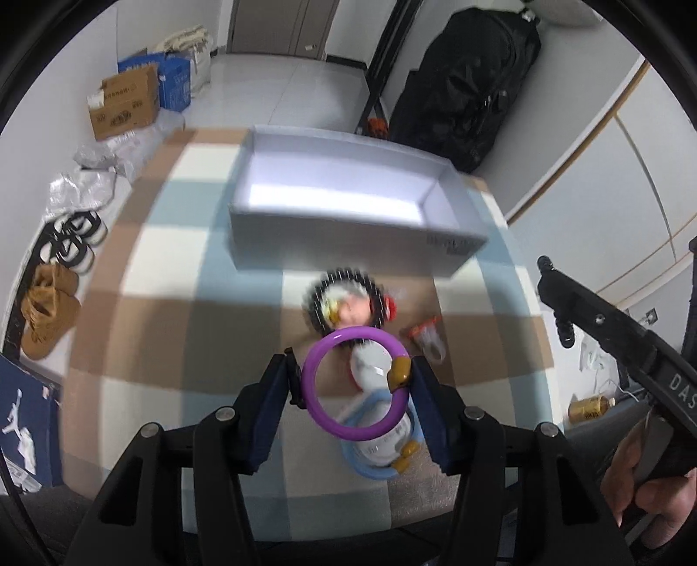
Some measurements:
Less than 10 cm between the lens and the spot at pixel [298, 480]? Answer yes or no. No.
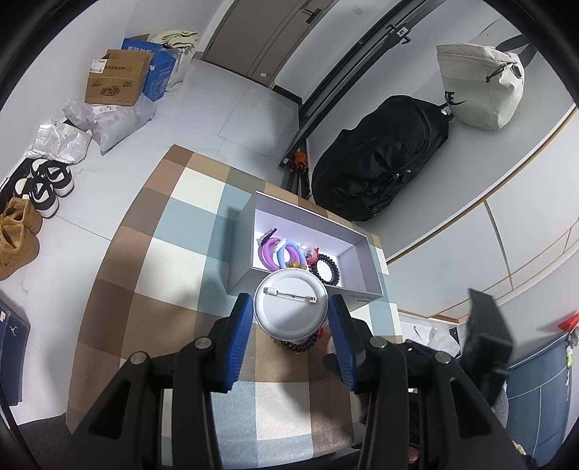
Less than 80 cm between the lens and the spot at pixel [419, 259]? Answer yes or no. Yes.
